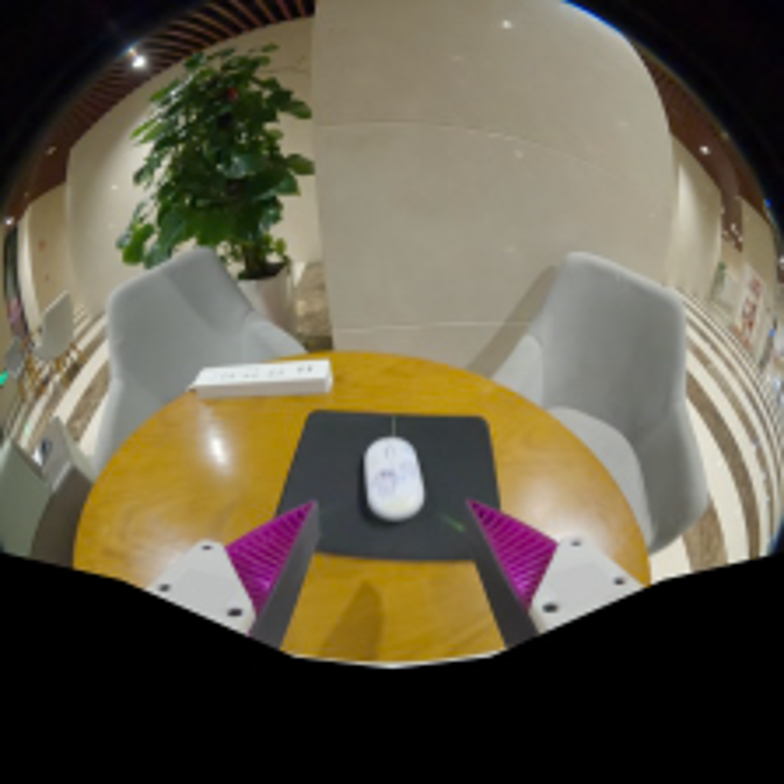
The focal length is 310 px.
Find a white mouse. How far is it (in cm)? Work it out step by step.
Pixel: (393, 481)
Opposite edges: (365, 479), (418, 479)
Apparent size = 418 - 365 = 53 px
Real size: about 5.5 cm
Distance from the camera = focal length * real size / apparent size = 310 * 5.5 / 53 = 32.2 cm
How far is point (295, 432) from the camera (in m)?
0.394
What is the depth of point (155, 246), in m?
0.860
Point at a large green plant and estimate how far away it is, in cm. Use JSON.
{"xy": [215, 173], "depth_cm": 83.7}
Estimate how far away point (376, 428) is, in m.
0.394
